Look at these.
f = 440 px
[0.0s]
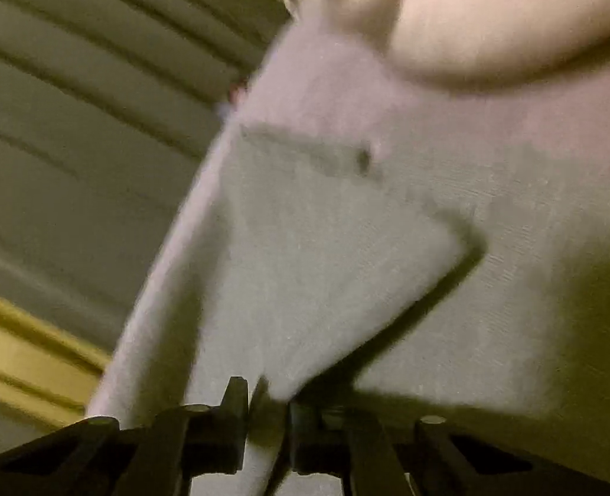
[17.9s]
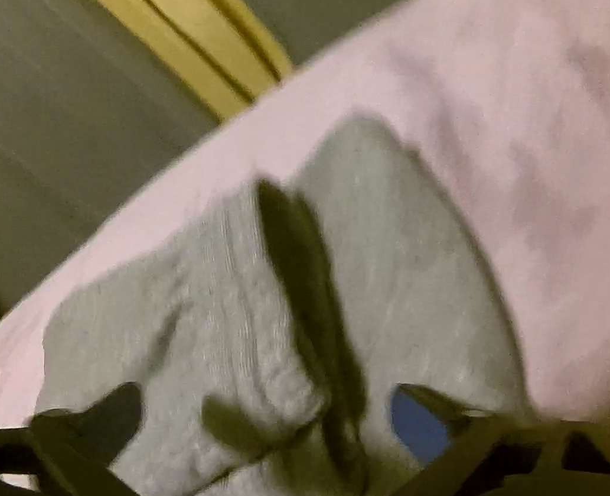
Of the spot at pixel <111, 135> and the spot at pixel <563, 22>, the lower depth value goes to the spot at pixel <563, 22>.
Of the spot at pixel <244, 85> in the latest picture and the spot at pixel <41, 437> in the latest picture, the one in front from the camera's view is the spot at pixel <41, 437> in the latest picture.
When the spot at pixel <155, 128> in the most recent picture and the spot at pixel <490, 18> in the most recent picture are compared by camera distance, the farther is the spot at pixel <155, 128> in the most recent picture.
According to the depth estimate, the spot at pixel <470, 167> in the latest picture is 0.243 meters from the camera.
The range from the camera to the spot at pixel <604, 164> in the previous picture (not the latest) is 0.111 meters.
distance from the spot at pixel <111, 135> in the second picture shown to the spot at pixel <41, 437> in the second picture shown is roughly 1.333 meters
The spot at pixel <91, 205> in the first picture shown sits 1.026 meters from the camera.
